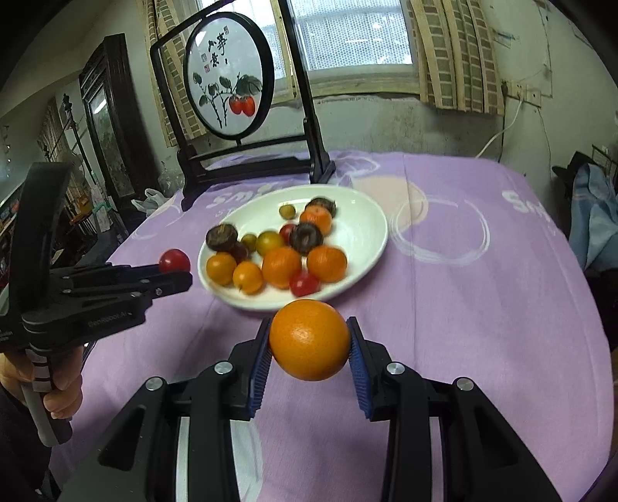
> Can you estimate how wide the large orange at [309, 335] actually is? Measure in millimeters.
36 millimeters.
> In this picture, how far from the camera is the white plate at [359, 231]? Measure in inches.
12.4 inches.
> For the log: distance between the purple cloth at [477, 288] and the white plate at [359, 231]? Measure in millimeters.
170 millimeters.
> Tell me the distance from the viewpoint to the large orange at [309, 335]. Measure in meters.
0.096 meters.
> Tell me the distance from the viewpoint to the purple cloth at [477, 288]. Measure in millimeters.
211 millimeters.
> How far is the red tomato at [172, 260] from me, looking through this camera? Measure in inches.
6.9 inches.
